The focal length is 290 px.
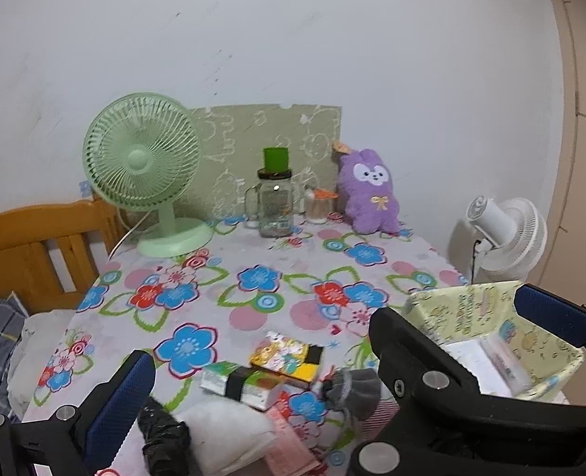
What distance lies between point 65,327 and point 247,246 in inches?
16.91

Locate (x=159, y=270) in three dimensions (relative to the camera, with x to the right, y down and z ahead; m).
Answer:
(-0.249, 0.057, 0.491)

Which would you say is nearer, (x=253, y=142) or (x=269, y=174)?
(x=269, y=174)

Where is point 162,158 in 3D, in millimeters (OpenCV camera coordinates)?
(-210, -136, 424)

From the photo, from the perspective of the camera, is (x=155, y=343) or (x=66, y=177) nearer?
(x=155, y=343)

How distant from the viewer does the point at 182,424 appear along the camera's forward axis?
19.6 cm

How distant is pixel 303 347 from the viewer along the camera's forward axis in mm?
305

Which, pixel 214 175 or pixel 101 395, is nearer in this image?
pixel 101 395

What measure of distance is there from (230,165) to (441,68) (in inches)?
26.48

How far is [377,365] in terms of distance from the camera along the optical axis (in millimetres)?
307

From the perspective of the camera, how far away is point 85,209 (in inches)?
23.10

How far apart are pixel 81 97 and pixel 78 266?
1.552ft

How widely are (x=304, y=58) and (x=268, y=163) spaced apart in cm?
29.9

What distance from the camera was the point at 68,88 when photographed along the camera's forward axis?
47.8 centimetres

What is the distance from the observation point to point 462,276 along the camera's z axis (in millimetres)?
491

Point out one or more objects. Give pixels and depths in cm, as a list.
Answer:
- flowered table [249, 300]: 41.8 cm

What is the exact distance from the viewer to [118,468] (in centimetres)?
16.4

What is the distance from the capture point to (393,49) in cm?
60.7
